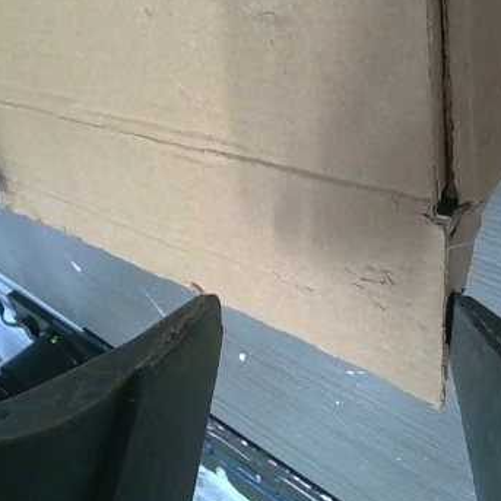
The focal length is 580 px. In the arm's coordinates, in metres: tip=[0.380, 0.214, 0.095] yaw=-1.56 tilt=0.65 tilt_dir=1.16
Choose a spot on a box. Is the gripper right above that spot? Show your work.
Box: pixel (265, 86)
Spot straight below the gripper: (341, 288)
Error right in the picture ≈ -0.021 m
Error up in the picture ≈ 0.052 m
Picture right, in the arm's axes = (cos(yaw), sin(yaw)) = (cos(-1.56), sin(-1.56)) = (0.011, -1.000)
Picture up, in the arm's axes = (-sin(yaw), cos(yaw)) = (1.000, 0.011)
Move = error right × picture right + error up × picture up = -0.021 × (0.011, -1.000) + 0.052 × (1.000, 0.011) = (0.052, 0.022) m
Target = tip + move = (0.380, 0.214) + (0.052, 0.022) = (0.432, 0.236) m
Distance to move = √(0.052² + 0.022²) = 0.056 m
Lined up (within 0.02 m)? 0.056 ≥ 0.02, so no
